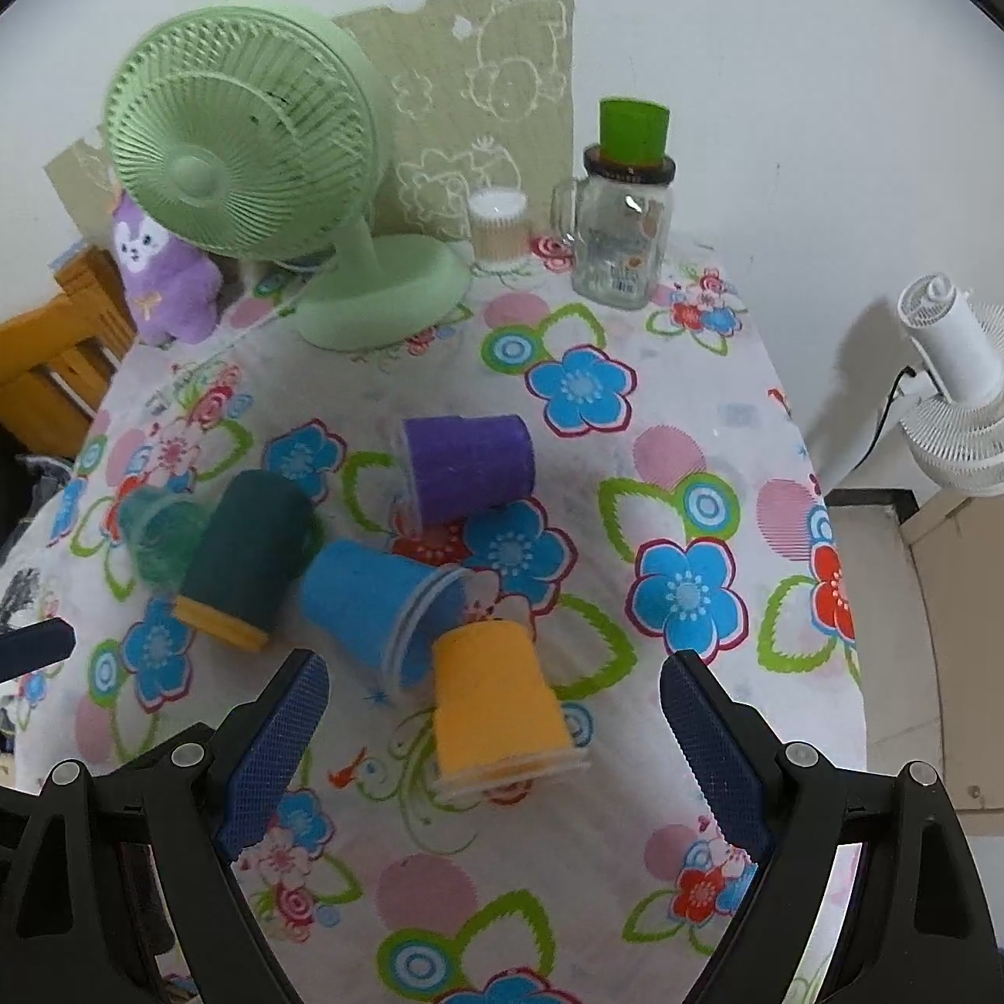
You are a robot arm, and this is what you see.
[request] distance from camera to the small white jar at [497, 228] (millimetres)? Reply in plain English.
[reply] From the lens, the small white jar at [497, 228] is about 371 millimetres away.
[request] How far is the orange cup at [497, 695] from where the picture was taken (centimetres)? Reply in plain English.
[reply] The distance from the camera to the orange cup at [497, 695] is 20.6 centimetres.
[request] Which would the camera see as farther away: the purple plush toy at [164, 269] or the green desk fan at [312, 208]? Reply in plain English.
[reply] Of the purple plush toy at [164, 269] and the green desk fan at [312, 208], the one sitting further away is the purple plush toy.
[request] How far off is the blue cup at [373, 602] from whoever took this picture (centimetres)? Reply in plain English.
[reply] The blue cup at [373, 602] lies at roughly 22.1 centimetres from the camera.
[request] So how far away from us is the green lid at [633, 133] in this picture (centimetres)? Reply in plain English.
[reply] The camera is separated from the green lid at [633, 133] by 23.9 centimetres.
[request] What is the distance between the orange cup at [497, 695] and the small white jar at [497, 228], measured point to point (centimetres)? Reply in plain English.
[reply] The distance from the orange cup at [497, 695] to the small white jar at [497, 228] is 38.5 centimetres.
